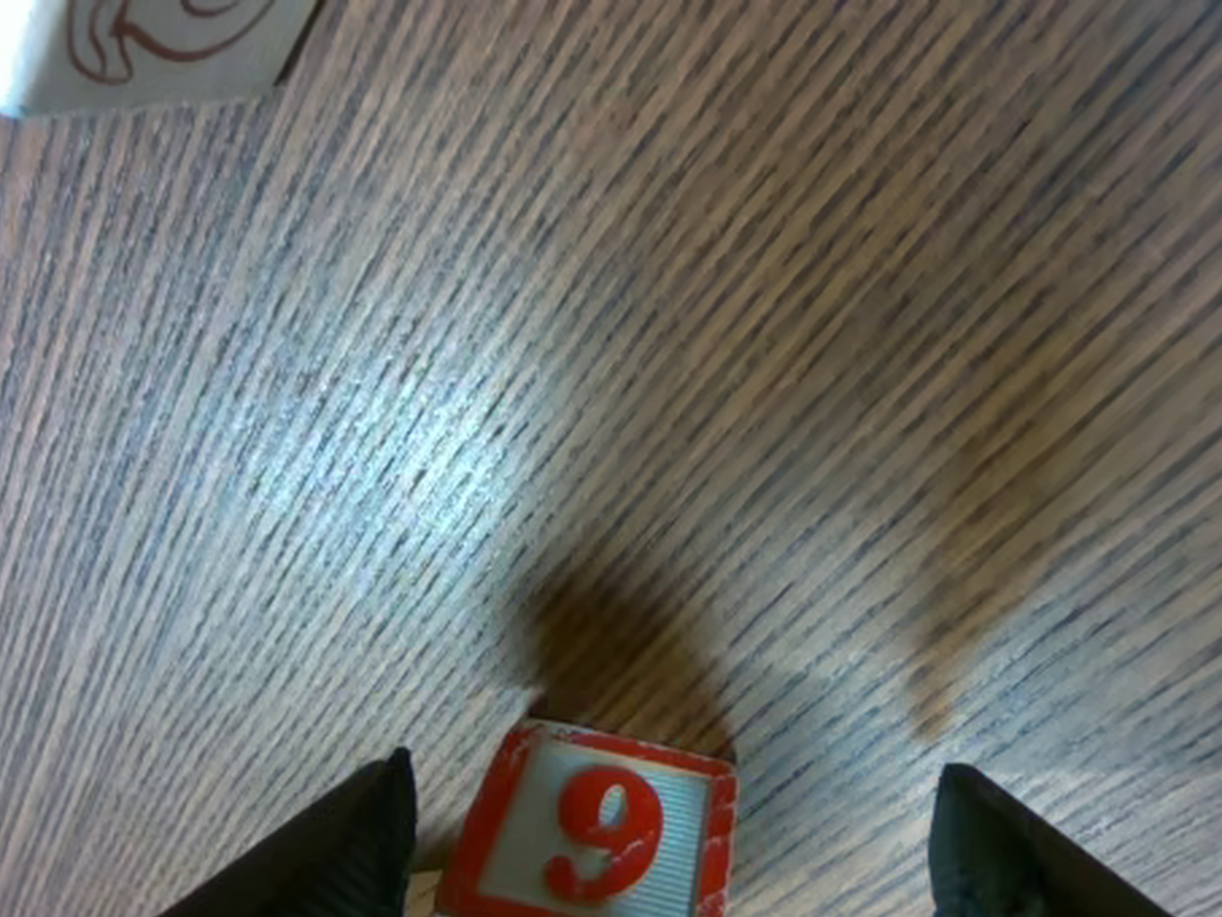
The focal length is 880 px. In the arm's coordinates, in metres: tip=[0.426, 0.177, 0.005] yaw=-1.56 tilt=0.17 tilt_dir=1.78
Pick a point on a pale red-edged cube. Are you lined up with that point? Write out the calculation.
Pale red-edged cube: pixel (586, 875)
Spot straight below the gripper: (676, 775)
Gap right in the image ≈ -0.008 m
Gap up in the image ≈ -0.004 m
Image right, in the arm's axes = (cos(yaw), sin(yaw)) = (cos(-1.56), sin(-1.56)) = (0.011, -1.000)
Image up, in the arm's axes = (-sin(yaw), cos(yaw)) = (1.000, 0.011)
Move = gap right * image right + gap up * image up = -0.008 * (0.011, -1.000) + (-0.004) * (1.000, 0.011) = (-0.004, 0.008) m
Goal = tip + move = (0.426, 0.177) + (-0.004, 0.008) = (0.422, 0.185) m
Distance to move = sqrt((-0.004)^2 + 0.008^2) = 0.009 m
Lined up (within 0.02 m)? 0.009 < 0.02, so yes
